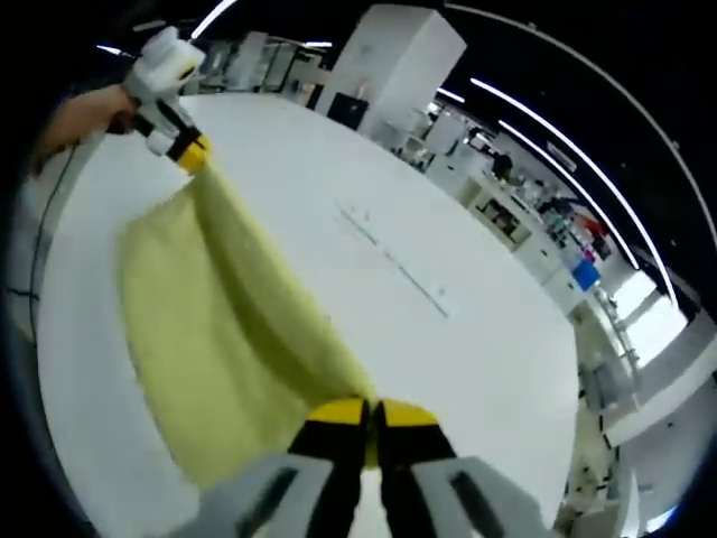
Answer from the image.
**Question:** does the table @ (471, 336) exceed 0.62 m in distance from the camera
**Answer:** no

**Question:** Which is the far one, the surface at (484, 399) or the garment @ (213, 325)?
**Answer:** the surface at (484, 399)

